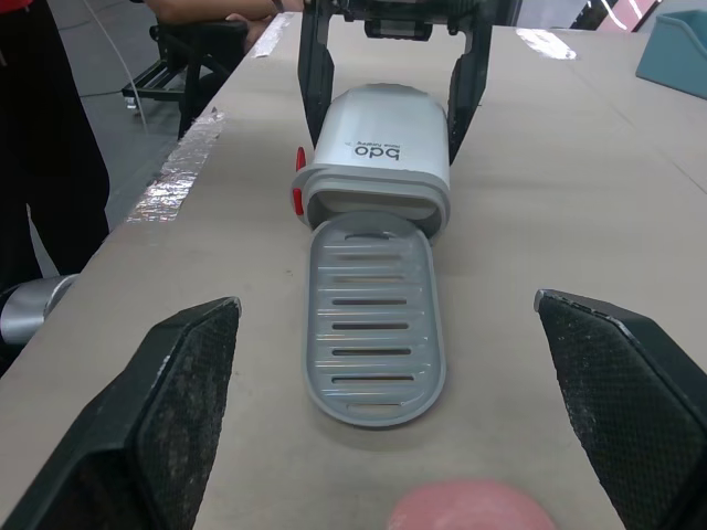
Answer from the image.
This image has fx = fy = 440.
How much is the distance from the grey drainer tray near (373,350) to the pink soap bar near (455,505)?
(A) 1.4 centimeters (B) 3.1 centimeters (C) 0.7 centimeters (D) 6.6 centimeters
(D) 6.6 centimeters
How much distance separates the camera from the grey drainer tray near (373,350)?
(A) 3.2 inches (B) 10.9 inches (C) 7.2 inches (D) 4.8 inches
(C) 7.2 inches
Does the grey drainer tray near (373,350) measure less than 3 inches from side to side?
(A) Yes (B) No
(A) Yes
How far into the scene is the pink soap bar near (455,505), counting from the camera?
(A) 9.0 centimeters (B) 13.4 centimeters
(B) 13.4 centimeters
